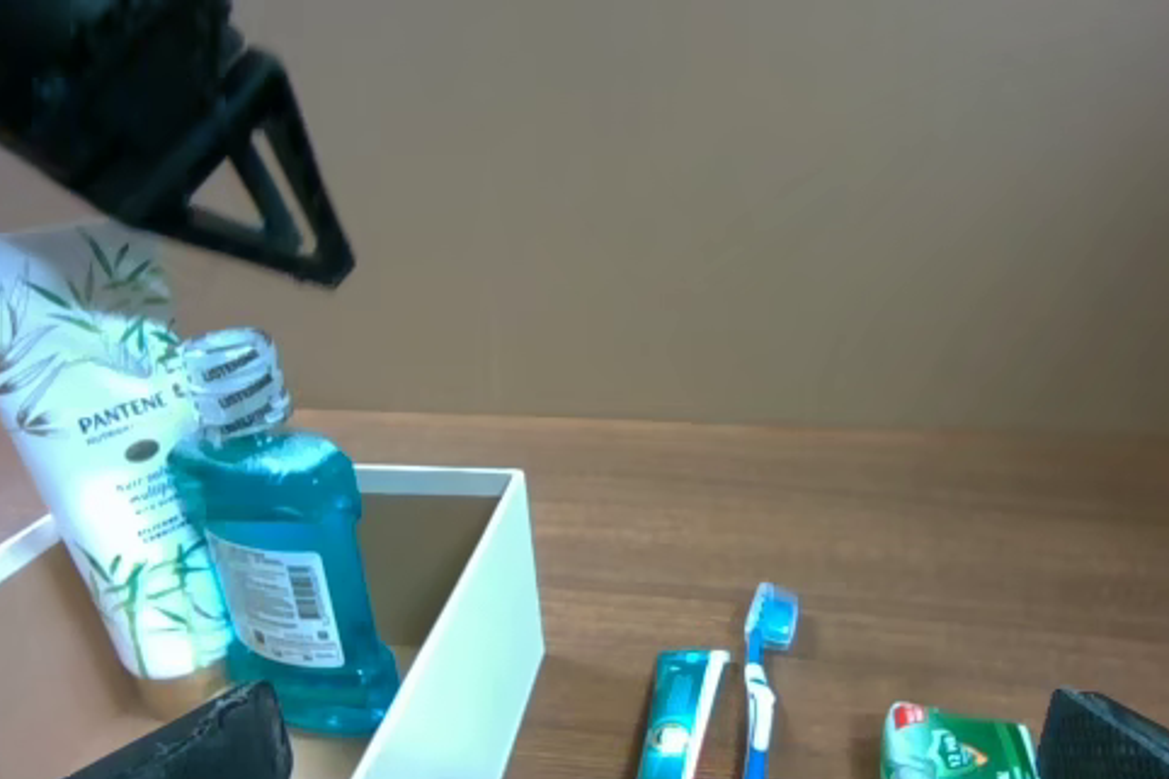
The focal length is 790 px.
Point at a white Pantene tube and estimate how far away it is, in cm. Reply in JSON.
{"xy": [52, 302], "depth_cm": 27.8}
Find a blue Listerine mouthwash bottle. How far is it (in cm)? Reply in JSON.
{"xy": [263, 474], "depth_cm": 28.2}
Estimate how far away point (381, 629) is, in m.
0.374
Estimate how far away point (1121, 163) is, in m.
0.518
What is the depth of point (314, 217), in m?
0.266
